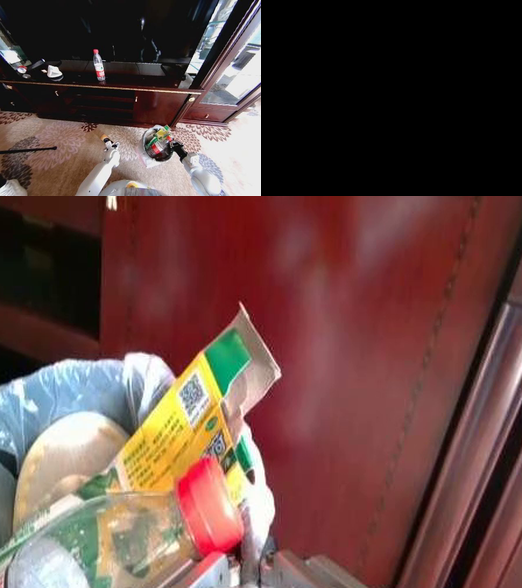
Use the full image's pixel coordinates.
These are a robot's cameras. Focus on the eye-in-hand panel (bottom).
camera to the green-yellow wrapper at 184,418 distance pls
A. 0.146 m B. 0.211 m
B. 0.211 m
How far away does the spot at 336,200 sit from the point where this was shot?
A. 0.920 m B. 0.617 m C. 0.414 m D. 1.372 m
C. 0.414 m
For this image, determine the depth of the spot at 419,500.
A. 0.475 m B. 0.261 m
A. 0.475 m
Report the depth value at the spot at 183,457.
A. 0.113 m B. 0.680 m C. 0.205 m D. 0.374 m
C. 0.205 m
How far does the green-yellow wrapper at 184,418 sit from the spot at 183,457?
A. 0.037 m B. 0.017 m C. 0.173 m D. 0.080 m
B. 0.017 m
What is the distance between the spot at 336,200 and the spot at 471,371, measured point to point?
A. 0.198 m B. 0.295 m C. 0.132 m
A. 0.198 m
